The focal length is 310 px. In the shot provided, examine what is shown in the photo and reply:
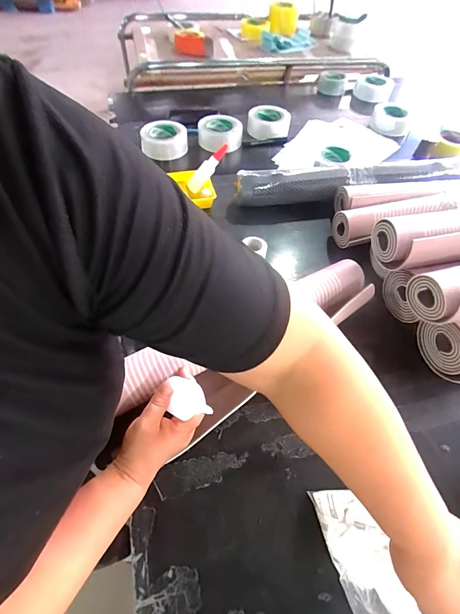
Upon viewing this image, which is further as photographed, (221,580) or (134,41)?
(134,41)

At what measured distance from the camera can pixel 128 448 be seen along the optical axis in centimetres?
36.8

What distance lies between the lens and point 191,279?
0.604ft

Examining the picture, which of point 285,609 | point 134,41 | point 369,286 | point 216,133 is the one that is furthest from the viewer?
point 134,41

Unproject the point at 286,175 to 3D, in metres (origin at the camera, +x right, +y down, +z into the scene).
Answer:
(0.129, -0.302, 0.717)

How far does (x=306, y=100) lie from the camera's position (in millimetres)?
1231

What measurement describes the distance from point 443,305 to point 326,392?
0.314 m

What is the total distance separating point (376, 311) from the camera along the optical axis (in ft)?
1.994

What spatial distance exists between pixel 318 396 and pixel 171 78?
1.343 metres

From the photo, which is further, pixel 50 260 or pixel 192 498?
pixel 192 498

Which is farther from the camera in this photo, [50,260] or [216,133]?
[216,133]

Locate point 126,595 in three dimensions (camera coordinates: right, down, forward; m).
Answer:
(-0.344, 0.957, 1.034)

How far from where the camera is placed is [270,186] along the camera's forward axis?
730mm

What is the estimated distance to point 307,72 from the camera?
3.814ft

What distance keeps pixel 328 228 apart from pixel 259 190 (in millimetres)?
192

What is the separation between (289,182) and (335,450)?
0.615 metres

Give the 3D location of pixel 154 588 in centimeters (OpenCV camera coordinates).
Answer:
(-8.7, 32.5, 36.0)

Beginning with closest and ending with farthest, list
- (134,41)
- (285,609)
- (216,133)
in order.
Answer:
(285,609) < (216,133) < (134,41)

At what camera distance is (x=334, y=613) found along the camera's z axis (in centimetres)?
35.3

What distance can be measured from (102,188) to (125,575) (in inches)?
53.39

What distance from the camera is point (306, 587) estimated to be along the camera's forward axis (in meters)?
0.365

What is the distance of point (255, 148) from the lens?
0.955 metres

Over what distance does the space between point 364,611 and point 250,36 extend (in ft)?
6.186
